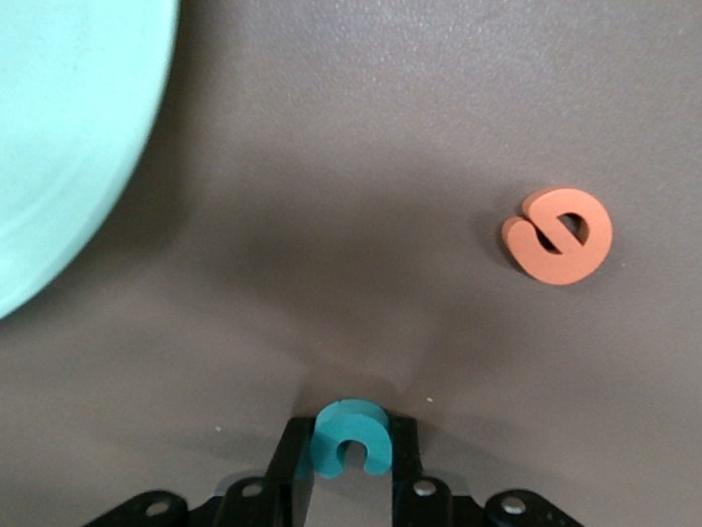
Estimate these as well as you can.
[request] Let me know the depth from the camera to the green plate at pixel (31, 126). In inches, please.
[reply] Its depth is about 5.3 in.
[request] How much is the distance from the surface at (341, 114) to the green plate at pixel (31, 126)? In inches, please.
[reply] My estimate is 3.1 in.
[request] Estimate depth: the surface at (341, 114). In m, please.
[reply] Somewhere near 0.132 m.
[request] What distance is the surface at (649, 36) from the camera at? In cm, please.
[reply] Estimated at 12.2 cm.
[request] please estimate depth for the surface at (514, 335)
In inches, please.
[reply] Looks like 5.7 in.
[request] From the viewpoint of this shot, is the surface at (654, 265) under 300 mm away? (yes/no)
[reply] yes
